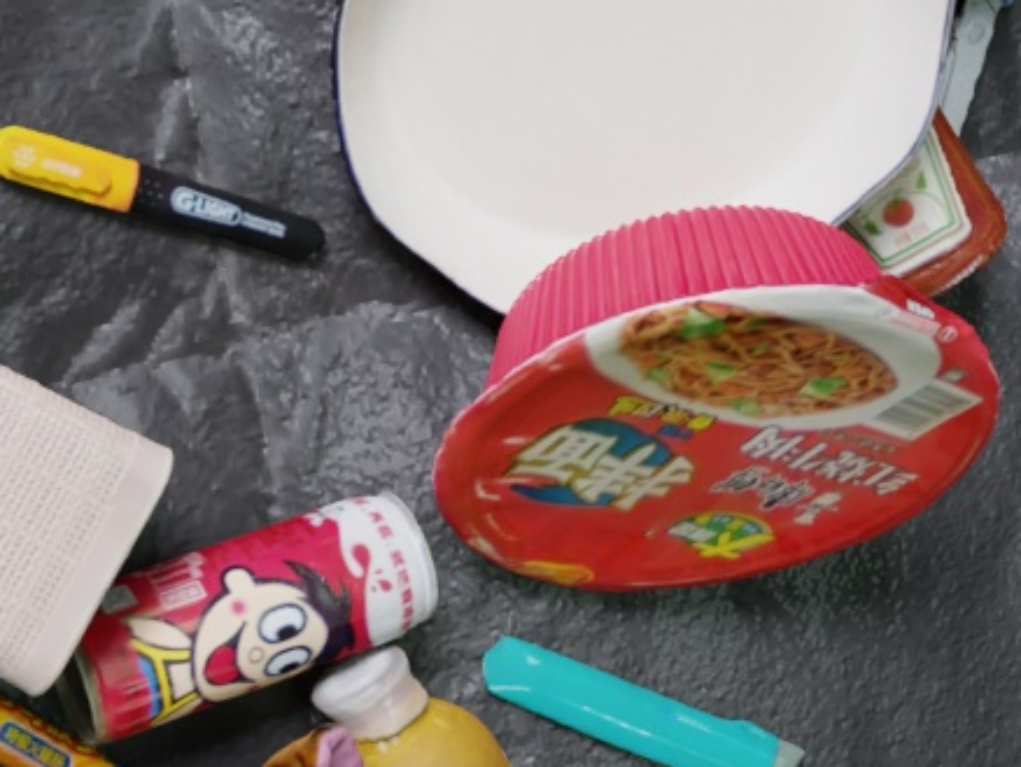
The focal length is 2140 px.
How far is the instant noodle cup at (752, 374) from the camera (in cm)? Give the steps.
Edge pixels: (434, 460), (999, 377)
Physical size ≈ 19.9 cm
Size in the image = √((999 − 434)² + (460 − 377)²) = 571 px
Depth = focal length × physical size ÷ size in the image = 2140 × 19.9 ÷ 571 = 74.6 cm
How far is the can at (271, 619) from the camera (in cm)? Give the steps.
Edge pixels: (58, 684), (430, 552)
Physical size ≈ 13.9 cm
Size in the image = √((430 − 58)² + (684 − 552)²) = 395 px
Depth = focal length × physical size ÷ size in the image = 2140 × 13.9 ÷ 395 = 75.3 cm
